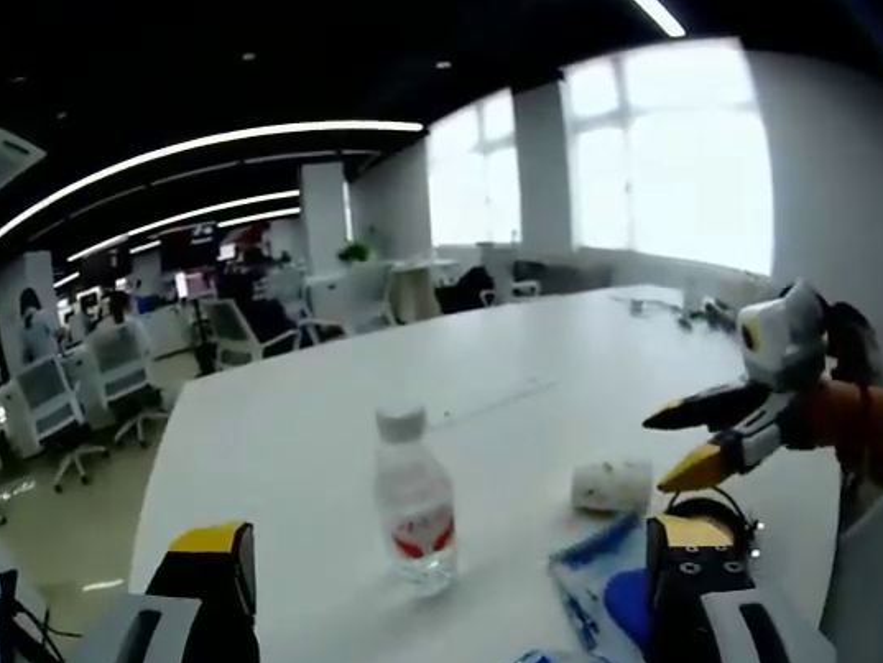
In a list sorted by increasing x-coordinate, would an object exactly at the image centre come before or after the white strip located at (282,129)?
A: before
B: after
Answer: B
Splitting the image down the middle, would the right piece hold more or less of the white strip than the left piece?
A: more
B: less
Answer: B
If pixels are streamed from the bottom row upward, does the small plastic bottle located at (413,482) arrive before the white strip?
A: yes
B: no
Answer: A
